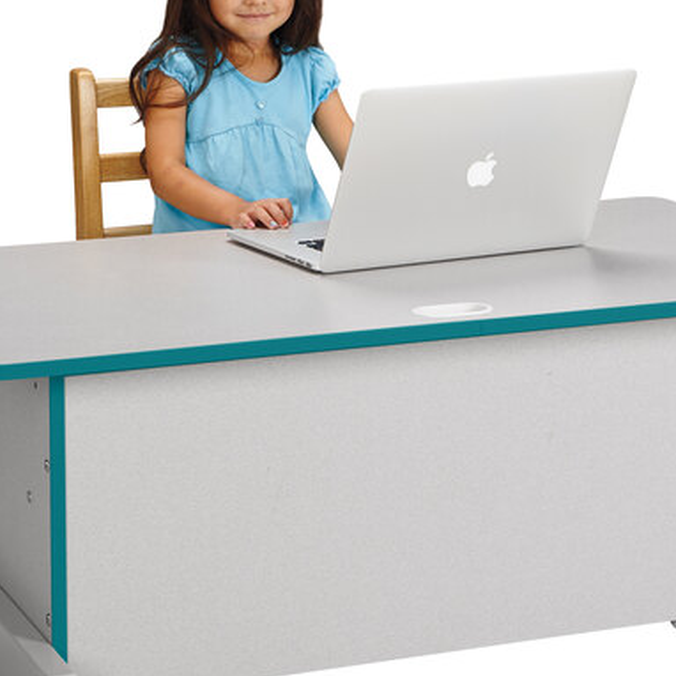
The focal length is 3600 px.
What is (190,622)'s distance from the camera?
613cm

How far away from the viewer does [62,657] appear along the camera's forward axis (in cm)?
604

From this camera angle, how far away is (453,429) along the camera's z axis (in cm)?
628

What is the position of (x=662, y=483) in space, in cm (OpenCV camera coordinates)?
(59, 27, 656)

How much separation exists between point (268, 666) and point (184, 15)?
172cm

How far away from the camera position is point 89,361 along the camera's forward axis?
18.9ft

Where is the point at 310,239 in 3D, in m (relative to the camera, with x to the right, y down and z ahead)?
(-0.05, -0.19, 6.89)

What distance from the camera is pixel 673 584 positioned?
261 inches

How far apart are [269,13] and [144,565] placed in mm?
1678

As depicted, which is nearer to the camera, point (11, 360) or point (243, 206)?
point (11, 360)

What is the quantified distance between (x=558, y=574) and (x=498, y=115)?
0.83m

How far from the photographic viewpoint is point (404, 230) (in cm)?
658

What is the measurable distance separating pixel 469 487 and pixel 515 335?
0.92 ft

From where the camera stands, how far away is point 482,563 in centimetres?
640

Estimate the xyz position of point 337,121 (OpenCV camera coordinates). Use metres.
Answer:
(0.00, -0.46, 7.70)

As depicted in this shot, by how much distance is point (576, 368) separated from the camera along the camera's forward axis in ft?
20.9

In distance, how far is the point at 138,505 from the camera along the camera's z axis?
19.7 feet

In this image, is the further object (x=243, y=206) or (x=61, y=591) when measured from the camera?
(x=243, y=206)

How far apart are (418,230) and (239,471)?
28.8 inches

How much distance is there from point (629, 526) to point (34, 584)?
1.12 meters

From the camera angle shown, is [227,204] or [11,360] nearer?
[11,360]
